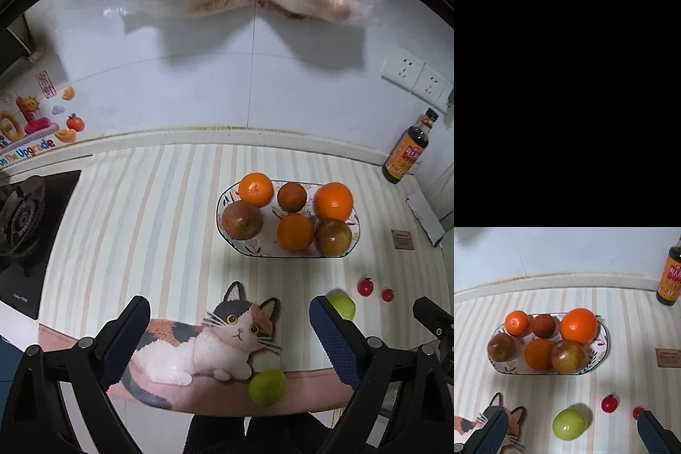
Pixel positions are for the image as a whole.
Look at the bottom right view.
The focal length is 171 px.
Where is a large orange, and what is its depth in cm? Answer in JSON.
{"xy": [578, 326], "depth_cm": 31.7}
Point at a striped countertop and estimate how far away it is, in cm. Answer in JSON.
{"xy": [469, 354], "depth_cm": 40.7}
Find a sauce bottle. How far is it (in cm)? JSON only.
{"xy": [674, 269], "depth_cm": 30.5}
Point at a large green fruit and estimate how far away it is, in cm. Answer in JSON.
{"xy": [569, 423], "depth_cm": 27.0}
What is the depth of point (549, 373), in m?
0.340
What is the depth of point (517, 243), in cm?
33.9
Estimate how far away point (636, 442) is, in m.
0.287
